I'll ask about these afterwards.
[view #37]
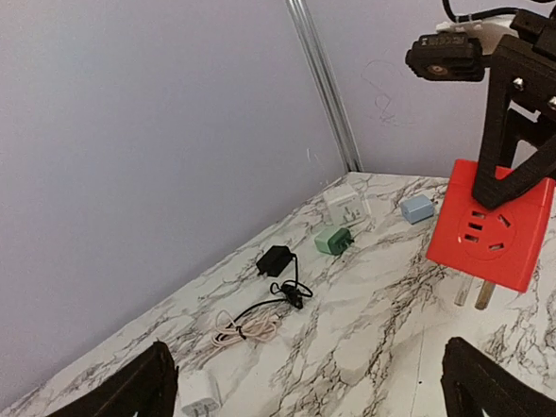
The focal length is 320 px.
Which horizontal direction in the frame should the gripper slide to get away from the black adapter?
Right
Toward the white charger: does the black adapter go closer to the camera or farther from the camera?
Closer
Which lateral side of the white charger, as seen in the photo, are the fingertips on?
Right
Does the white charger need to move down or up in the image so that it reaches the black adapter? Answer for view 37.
Up
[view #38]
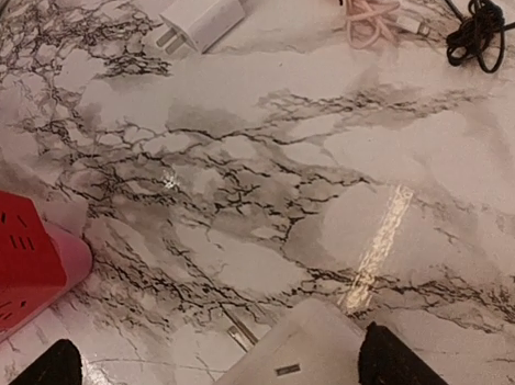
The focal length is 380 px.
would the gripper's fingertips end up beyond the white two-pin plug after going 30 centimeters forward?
Yes
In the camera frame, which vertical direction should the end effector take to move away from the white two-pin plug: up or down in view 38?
Down
